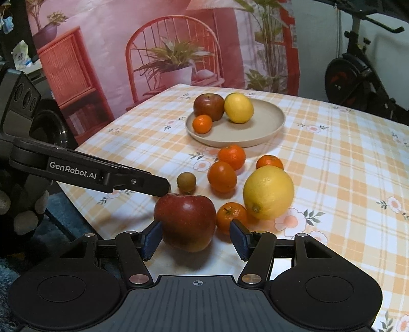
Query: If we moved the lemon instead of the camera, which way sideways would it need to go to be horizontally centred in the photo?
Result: left
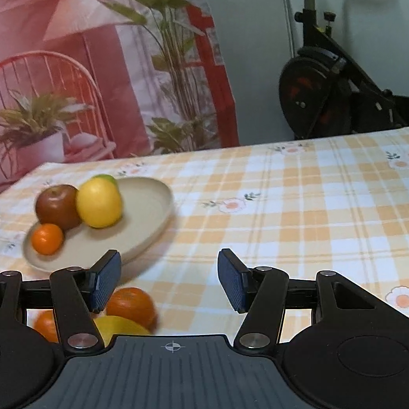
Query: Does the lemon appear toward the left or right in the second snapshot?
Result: left
